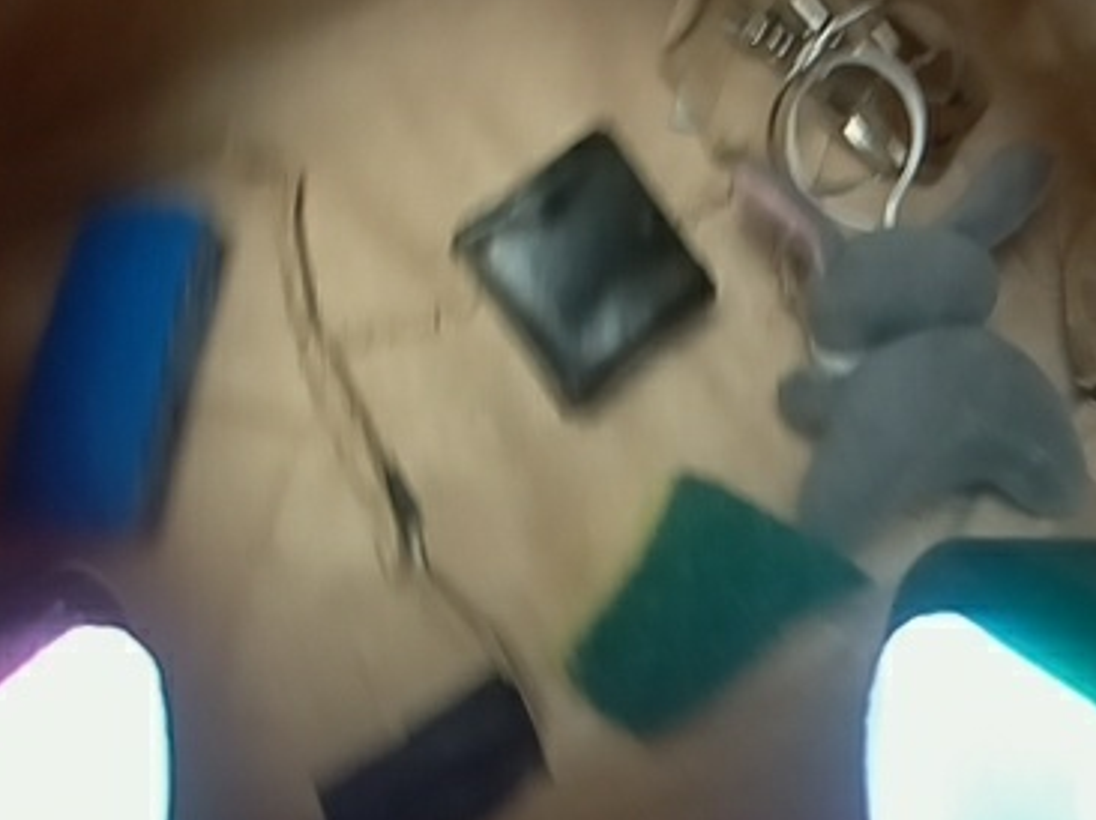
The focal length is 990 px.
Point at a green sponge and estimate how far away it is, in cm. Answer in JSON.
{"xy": [708, 600], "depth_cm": 19.8}
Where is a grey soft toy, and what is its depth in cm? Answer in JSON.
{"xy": [938, 372], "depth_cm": 19.2}
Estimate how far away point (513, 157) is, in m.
0.24
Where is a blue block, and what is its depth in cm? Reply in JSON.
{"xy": [115, 360], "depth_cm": 21.0}
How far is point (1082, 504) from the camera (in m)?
0.19
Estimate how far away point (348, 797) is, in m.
0.21
